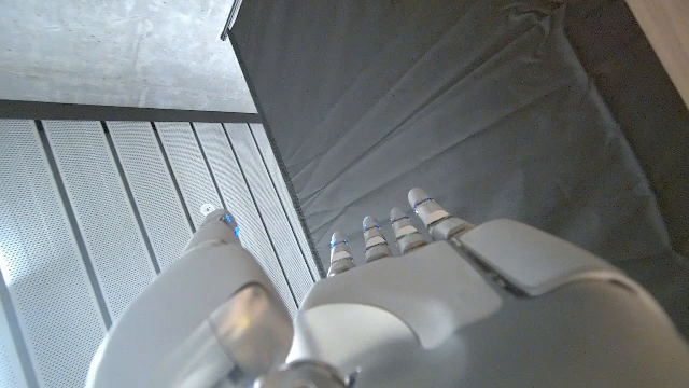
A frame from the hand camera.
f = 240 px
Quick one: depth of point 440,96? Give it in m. 0.530 m.
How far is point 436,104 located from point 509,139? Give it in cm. 16.1 cm.
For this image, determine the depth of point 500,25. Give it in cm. 44.8 cm.
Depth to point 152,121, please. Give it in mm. 1362 mm.
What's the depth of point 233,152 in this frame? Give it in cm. 160.8 cm.
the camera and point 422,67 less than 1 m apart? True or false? True.
